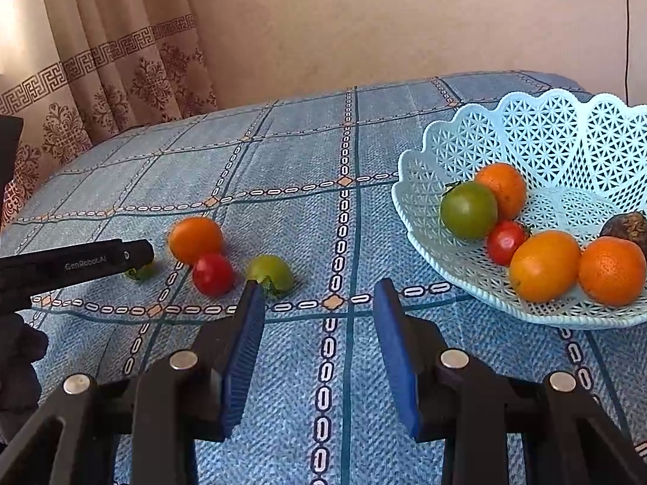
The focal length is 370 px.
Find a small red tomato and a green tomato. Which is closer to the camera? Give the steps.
Small red tomato: pixel (211, 272), depth ≈ 23.3 cm
Green tomato: pixel (470, 209), depth ≈ 20.2 cm
Compare the depths: 20.2 < 23.3
Closer: green tomato
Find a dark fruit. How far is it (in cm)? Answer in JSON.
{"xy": [632, 226], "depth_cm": 15.1}
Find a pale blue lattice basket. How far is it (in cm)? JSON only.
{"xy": [599, 159], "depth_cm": 22.5}
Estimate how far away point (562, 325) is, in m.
0.11
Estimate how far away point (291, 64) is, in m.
1.17
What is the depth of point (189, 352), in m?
0.08
